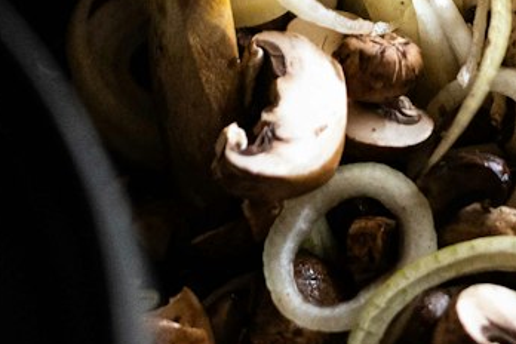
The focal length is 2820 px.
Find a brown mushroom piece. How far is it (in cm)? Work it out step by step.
Position in the image: (283, 120)
Opposite edges: (261, 200), (303, 36)
Size in pixels = √((303 − 261)² + (200 − 36)²) = 169 px
Real size ≈ 4.1 cm
Depth = focal length × real size / size in pixels = 2820 × 4.1 / 169 = 68.4 cm
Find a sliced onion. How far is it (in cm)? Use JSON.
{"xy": [461, 270], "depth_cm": 66.6}
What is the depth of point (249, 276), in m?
0.697
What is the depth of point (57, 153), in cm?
48.8
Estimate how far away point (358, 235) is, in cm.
68.6
